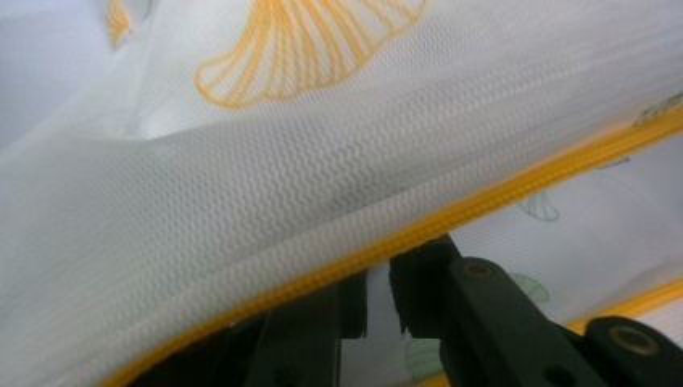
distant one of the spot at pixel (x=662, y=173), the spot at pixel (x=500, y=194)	the spot at pixel (x=662, y=173)
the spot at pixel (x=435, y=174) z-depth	7.4 cm
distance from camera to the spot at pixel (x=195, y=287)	6.6 cm
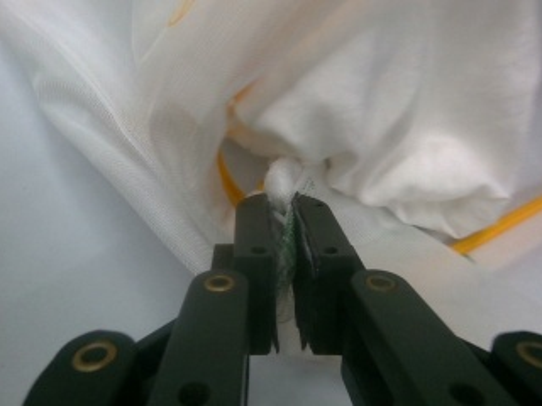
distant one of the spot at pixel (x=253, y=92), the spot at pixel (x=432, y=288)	the spot at pixel (x=432, y=288)
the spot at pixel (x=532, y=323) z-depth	13.9 cm
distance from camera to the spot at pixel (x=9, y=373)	10.4 cm
